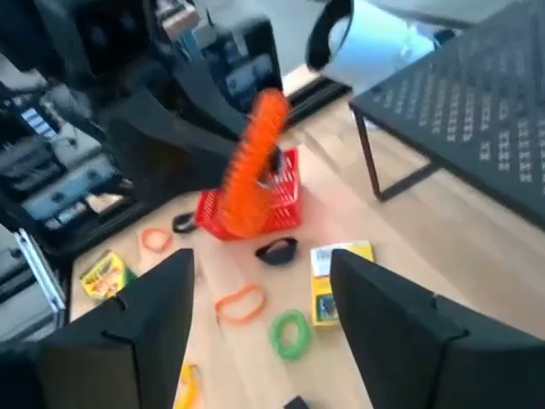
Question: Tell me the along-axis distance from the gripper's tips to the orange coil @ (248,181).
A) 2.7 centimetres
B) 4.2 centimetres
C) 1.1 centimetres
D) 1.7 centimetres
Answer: B)

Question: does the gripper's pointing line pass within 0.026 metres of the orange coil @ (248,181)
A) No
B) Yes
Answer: B)

